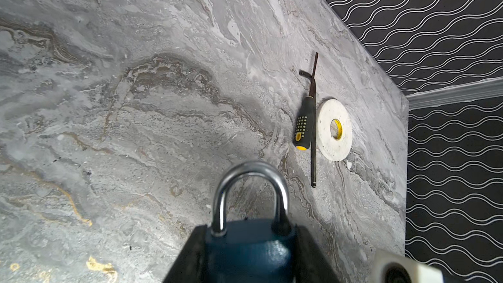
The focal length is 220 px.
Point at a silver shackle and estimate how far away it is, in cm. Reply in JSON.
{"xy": [254, 167], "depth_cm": 8.5}
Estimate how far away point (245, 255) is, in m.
0.08
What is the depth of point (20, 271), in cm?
18.0
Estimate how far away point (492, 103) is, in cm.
60.2
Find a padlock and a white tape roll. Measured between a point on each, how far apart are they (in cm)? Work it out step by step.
Padlock: at (249, 246), depth ≈ 7.8 cm
White tape roll: at (333, 147), depth ≈ 43.7 cm
Gap in the image plane ≈ 16.7 cm
Depth gap = 43.7 − 7.8 = 35.9 cm
Distance = √(gap in the image plane² + depth gap²) = √(16.7² + 35.9²) = 39.6 cm
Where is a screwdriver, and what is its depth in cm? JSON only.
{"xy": [303, 140], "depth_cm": 36.7}
